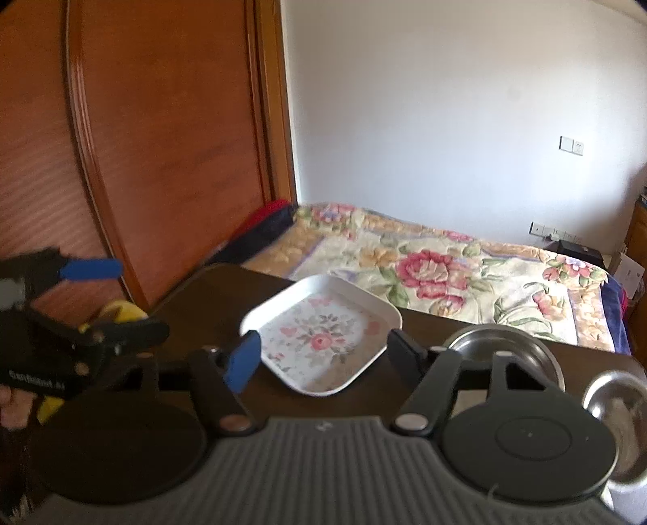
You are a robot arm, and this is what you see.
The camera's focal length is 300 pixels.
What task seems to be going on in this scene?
Possibly handling dishes on a table
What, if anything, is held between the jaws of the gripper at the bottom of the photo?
The gripper doesn't appear to be holding anything.
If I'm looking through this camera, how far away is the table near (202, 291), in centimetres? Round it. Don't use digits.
Thirty-eight centimetres
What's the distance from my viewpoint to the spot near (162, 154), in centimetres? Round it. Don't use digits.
Sixty-nine centimetres
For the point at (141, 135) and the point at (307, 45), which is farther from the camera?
The point at (307, 45)
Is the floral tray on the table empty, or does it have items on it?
Empty
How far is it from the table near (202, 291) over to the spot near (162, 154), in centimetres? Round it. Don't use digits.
Fifty-five centimetres
